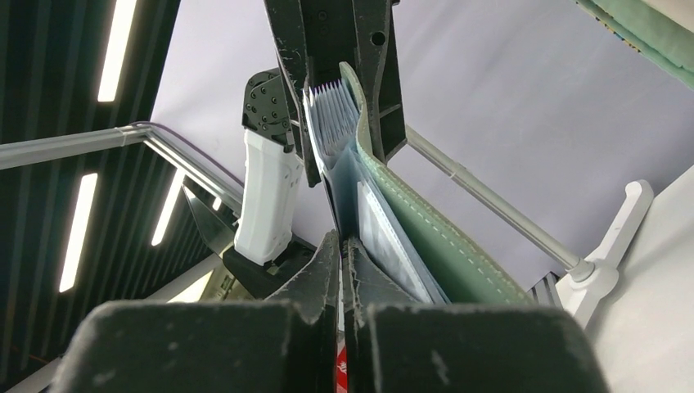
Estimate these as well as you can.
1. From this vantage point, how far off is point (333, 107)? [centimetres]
Approximately 14 cm
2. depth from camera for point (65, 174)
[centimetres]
Approximately 221 cm
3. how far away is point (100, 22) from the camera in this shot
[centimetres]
Approximately 178 cm
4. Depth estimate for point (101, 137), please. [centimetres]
Approximately 76 cm
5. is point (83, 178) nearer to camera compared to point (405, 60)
No
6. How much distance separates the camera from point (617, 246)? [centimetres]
Approximately 50 cm
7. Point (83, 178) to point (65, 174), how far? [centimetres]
Approximately 10 cm
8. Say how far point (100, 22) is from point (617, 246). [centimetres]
Approximately 229 cm
